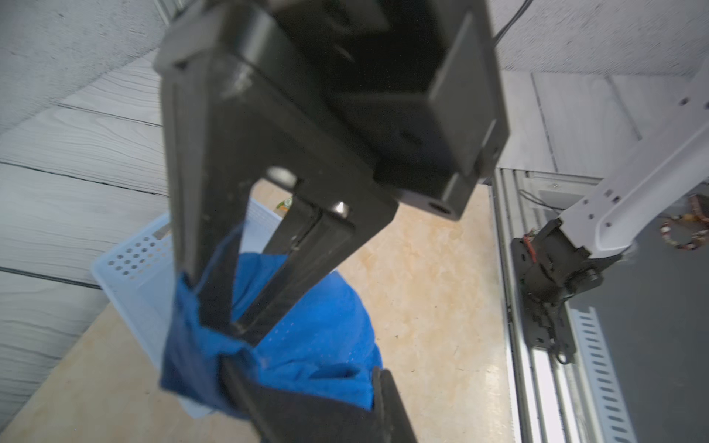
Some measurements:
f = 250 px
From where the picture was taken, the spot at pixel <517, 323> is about 0.40 meters away.
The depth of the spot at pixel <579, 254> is 0.30 meters.
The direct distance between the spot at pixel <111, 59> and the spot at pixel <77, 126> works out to 0.13 meters.
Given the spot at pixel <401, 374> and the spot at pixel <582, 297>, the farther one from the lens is the spot at pixel <582, 297>.
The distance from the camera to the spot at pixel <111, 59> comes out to 0.42 meters.
